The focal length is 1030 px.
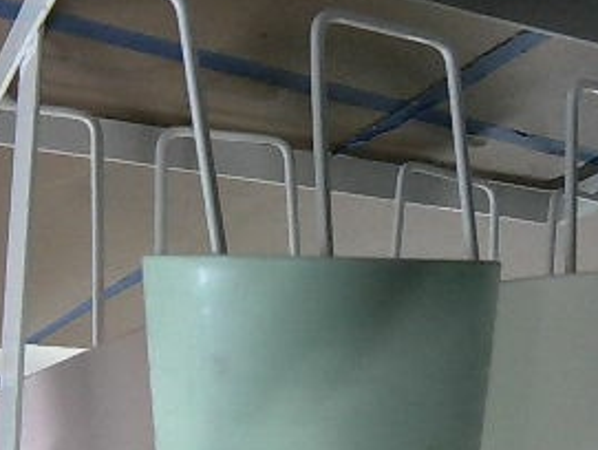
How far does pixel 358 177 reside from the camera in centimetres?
37.5

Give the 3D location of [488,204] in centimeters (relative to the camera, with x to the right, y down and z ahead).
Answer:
(7.4, -0.8, 39.6)

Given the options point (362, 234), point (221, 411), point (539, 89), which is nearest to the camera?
point (221, 411)

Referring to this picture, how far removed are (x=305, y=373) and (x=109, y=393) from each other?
107 mm

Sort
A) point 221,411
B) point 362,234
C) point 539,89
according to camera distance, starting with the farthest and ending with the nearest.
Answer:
1. point 362,234
2. point 539,89
3. point 221,411

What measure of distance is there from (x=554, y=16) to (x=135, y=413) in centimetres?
15.2

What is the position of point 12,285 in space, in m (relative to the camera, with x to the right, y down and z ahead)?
(-0.068, 0.014, 0.249)

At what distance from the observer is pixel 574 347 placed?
22.1cm

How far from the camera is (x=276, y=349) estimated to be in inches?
7.22

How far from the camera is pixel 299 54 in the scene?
300 mm

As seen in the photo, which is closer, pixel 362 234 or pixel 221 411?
pixel 221 411

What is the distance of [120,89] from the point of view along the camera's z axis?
321 millimetres

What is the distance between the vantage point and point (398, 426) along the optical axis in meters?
0.186

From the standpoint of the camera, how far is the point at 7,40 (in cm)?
28.6

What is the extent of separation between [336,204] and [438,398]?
0.243 meters

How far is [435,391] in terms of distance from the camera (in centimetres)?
19.0

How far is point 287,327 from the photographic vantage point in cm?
18.3

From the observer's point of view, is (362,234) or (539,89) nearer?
(539,89)

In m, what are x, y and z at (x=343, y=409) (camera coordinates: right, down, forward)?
(0.008, 0.033, 0.183)

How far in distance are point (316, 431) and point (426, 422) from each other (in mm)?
21

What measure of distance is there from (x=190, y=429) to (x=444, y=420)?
1.87 inches
